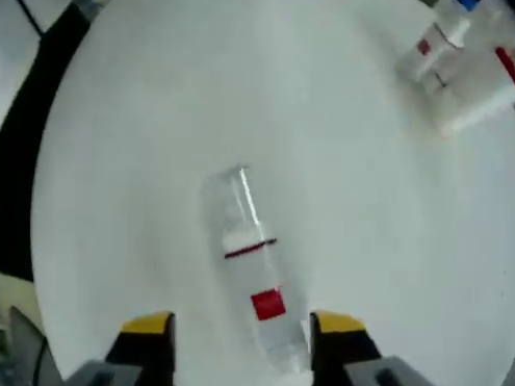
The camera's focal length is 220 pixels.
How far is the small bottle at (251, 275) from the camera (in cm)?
13.6
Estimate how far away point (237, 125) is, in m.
0.138
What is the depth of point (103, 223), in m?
0.132
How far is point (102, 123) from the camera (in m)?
0.138
